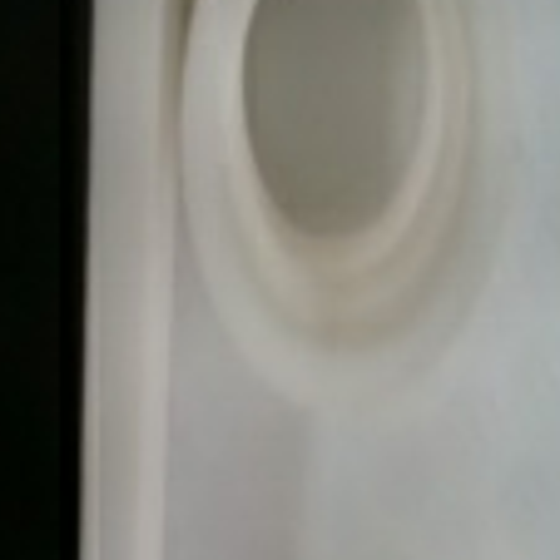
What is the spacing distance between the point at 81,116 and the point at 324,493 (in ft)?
0.153

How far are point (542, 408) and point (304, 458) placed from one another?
37mm

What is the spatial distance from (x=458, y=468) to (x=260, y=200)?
40mm

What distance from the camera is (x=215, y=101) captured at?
103mm

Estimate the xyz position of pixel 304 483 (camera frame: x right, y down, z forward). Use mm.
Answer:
(4, 17, 115)

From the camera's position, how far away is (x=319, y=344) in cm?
10.9

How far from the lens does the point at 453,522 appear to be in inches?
4.78

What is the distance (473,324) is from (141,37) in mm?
53

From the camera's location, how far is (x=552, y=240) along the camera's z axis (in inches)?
4.62

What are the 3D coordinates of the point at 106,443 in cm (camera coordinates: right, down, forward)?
(-2.5, 1.3, 10.9)

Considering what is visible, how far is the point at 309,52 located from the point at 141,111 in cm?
2.3

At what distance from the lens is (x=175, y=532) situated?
113 millimetres

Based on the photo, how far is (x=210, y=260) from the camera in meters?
0.104

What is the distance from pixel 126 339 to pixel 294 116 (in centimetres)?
2.9

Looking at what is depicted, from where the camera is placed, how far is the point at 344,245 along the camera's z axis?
0.110 m

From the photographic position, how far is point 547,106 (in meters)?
0.114

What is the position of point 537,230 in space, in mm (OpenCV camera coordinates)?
(37, -4, 117)

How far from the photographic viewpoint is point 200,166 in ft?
0.336
